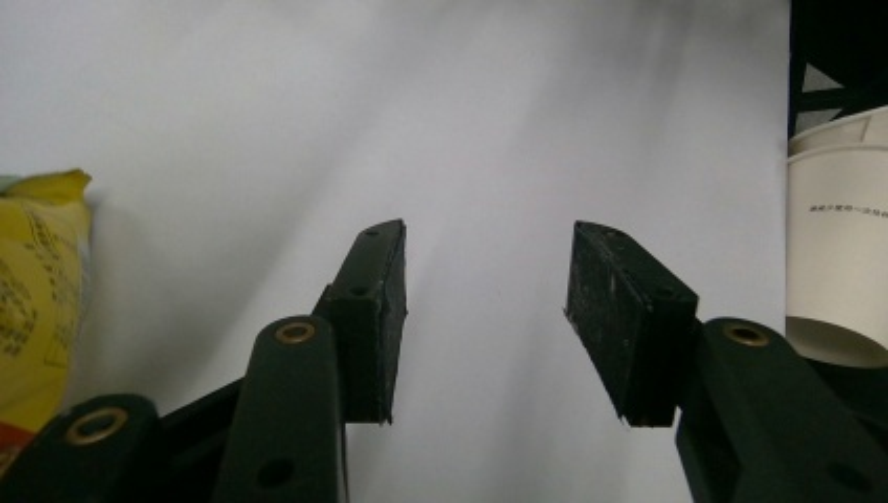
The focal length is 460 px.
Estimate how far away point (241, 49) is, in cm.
18.1
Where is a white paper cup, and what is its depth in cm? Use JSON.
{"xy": [836, 198], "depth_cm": 22.3}
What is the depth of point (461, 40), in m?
0.215
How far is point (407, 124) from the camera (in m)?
0.190
